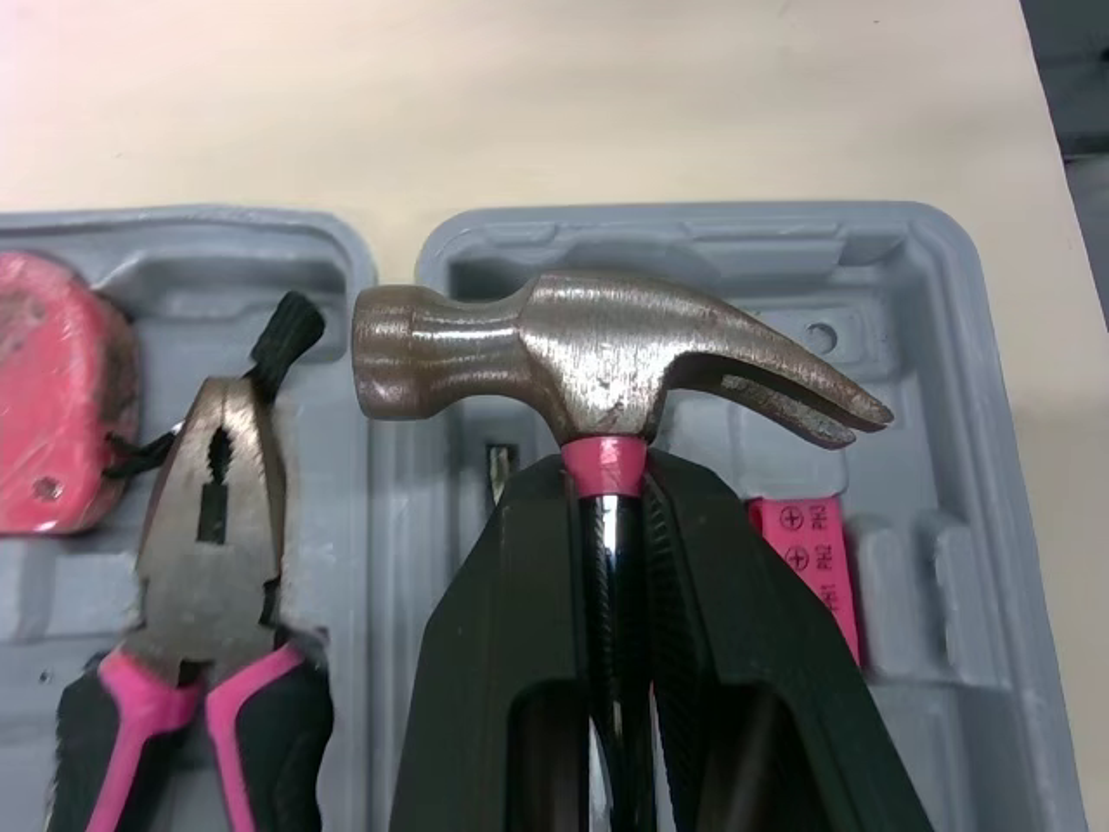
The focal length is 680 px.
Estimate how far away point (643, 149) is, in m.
0.171
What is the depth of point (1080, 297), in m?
0.154
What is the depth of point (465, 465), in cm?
14.4
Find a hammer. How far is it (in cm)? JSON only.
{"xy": [590, 356], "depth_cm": 9.5}
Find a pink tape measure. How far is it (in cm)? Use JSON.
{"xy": [51, 416], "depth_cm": 13.6}
